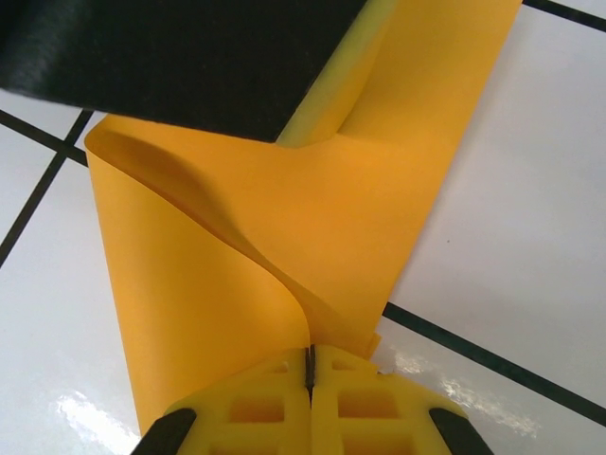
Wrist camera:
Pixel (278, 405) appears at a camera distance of 0.066 metres.
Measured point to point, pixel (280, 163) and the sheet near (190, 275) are 0.039 metres apart.
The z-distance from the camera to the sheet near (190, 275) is 0.100 metres.
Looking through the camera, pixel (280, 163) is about 0.105 metres away.
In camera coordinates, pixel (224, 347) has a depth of 0.096 metres.
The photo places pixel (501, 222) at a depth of 0.099 metres.
